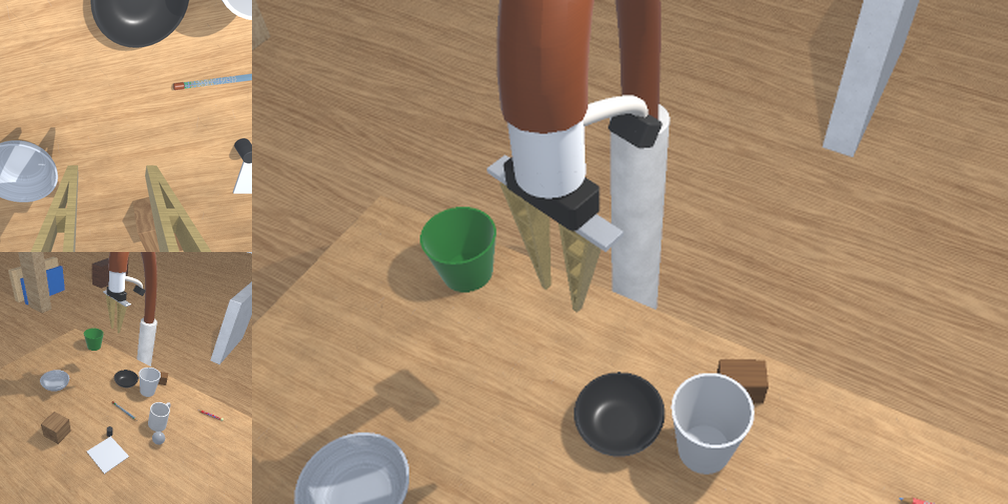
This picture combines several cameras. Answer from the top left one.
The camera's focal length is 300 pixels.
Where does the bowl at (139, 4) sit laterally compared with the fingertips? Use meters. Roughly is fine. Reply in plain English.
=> The sideways correction needed to align the end effector with the bowl at (139, 4) is 0.04 m to the right.
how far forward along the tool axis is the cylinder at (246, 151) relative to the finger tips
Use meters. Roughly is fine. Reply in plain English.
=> Depth-wise, along the approach, the cylinder at (246, 151) lies in front of the fingers by 0.22 m.
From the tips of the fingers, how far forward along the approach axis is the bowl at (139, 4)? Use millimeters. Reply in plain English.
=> The forward offset of the bowl at (139, 4) from the gripper's fingertips along the tool axis is 237 mm.
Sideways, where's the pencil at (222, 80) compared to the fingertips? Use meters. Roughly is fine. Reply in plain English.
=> The horizontal offset in the image from the tool tip to the pencil at (222, 80) is 0.15 m to the right.
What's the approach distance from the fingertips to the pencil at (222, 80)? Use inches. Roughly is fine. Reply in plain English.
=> The axial distance from the jaws to the pencil at (222, 80) is 9 in.
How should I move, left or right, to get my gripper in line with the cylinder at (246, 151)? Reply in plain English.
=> The lateral correction needed for the cylinder at (246, 151) is to the right.
